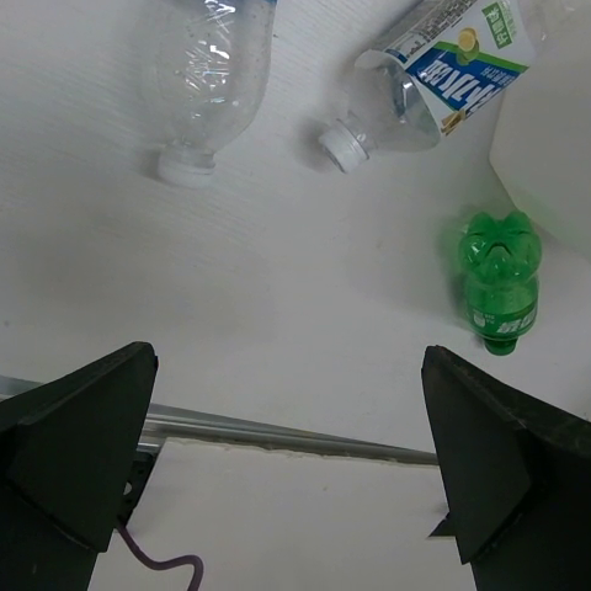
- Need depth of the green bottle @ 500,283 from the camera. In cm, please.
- 37.9 cm
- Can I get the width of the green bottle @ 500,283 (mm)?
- 60 mm
